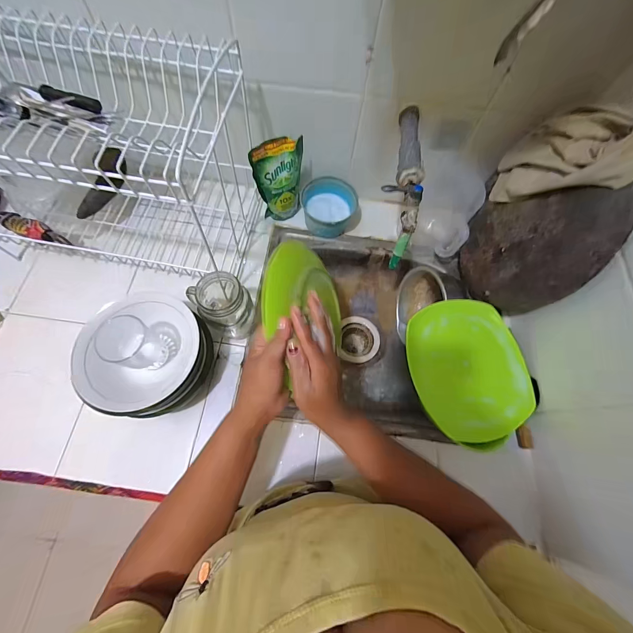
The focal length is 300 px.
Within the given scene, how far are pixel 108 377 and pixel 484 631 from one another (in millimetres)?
482

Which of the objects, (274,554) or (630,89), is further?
(630,89)

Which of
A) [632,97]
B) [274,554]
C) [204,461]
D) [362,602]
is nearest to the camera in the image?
[362,602]

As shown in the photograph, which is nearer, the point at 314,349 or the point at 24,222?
the point at 314,349

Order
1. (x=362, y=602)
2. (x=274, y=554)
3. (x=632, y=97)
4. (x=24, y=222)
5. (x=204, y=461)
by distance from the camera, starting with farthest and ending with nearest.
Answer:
(x=24, y=222) > (x=632, y=97) > (x=204, y=461) > (x=274, y=554) > (x=362, y=602)

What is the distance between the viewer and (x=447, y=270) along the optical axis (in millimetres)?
648

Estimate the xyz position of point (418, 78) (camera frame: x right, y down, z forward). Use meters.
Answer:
(0.160, -0.376, 0.474)

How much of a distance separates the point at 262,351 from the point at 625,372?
455 mm

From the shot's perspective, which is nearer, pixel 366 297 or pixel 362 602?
pixel 362 602

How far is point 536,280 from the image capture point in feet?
1.43

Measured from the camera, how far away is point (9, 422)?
51.9cm

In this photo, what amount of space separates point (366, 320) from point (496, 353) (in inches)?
10.29

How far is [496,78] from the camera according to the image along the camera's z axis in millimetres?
436

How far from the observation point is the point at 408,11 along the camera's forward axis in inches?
17.26

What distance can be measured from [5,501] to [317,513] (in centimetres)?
169.1

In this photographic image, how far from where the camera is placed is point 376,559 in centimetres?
21.0

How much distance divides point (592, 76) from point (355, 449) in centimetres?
62.5

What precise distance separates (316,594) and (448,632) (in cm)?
7.6

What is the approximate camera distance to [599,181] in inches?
14.42

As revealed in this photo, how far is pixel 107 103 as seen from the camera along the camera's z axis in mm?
427

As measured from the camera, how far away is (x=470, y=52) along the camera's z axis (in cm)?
43.1

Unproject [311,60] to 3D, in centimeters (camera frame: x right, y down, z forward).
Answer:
(-0.8, -41.8, 48.8)

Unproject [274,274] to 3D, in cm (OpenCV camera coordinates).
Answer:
(-5.2, -5.2, 36.6)
